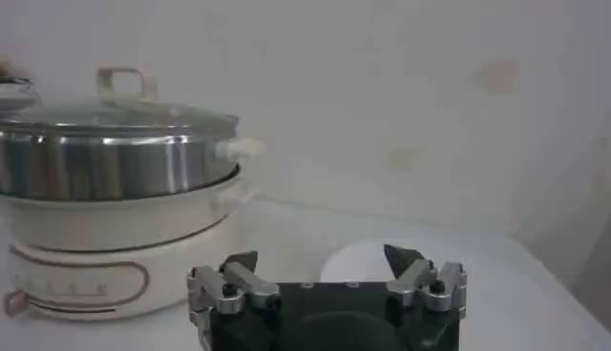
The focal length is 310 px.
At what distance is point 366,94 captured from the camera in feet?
2.13

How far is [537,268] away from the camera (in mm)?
532

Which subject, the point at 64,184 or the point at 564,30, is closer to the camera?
the point at 64,184

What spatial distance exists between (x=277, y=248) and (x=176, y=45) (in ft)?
1.80

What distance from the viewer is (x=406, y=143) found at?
2.153 feet

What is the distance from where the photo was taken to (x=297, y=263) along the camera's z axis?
1.628 ft

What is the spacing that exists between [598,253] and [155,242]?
31.88 inches

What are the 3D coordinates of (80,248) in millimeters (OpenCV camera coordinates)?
(-231, 69, 312)

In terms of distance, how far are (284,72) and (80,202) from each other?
1.640 feet

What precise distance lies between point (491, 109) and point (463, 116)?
0.05 meters

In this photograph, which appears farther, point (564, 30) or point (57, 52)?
point (57, 52)

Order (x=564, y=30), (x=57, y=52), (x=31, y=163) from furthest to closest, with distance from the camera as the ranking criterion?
(x=57, y=52) → (x=564, y=30) → (x=31, y=163)

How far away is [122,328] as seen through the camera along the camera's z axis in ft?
1.13

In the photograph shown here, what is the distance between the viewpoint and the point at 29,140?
0.28 m

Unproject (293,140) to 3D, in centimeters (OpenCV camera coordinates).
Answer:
(-3.3, -9.0, 71.5)

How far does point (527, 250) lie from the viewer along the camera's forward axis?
59.4cm

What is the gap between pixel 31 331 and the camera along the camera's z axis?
0.34 m

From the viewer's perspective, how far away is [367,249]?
0.51m

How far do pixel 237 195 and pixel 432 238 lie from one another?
0.41 metres

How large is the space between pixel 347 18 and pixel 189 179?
1.565 feet

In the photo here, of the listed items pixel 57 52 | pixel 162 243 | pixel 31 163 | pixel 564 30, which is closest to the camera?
pixel 31 163

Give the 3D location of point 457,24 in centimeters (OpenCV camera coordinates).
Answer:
(28.2, -29.2, 57.9)
